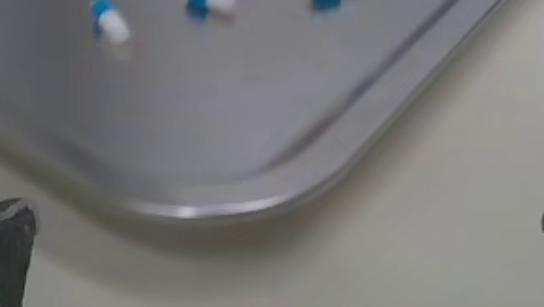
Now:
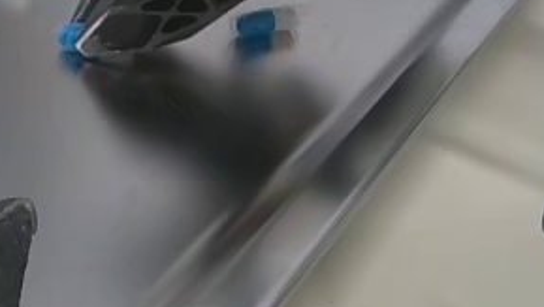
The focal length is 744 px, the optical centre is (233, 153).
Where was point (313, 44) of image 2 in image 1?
[373, 1]
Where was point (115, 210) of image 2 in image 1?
[235, 112]
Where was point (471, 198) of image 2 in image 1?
[492, 109]
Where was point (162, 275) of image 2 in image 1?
[271, 152]
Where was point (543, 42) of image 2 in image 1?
out of view
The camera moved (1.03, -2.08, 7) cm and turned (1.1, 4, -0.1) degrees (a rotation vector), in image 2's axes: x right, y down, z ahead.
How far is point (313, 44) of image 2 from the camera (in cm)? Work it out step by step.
In image 1: (373, 1)
Lens distortion: small
Without the rotation = (373, 1) rotated by (-1.1, -4, 0.1) degrees = (320, 18)
Shift in y = 18 − 44 = -26 px
Pixels from centre = 18 − 153 = -135 px
Depth = (focal length × move down − pixels from centre × move ahead) / shift = (744 × (-2.08) − (-135) × 7) / (-26) = (-1547.52 − (-945)) / (-26) = -602.52 / (-26) = 23.2 cm
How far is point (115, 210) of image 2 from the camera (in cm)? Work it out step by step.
In image 1: (235, 112)
Lens distortion: small
Without the rotation = (235, 112) rotated by (-1.1, -4, 0.1) degrees = (183, 126)
Shift in y = 126 − 210 = -84 px
Pixels from centre = 126 − 153 = -27 px
Depth = (focal length × move down − pixels from centre × move ahead) / shift = (744 × (-2.08) − (-27) × 7) / (-84) = (-1547.52 − (-189)) / (-84) = -1358.52 / (-84) = 16.2 cm
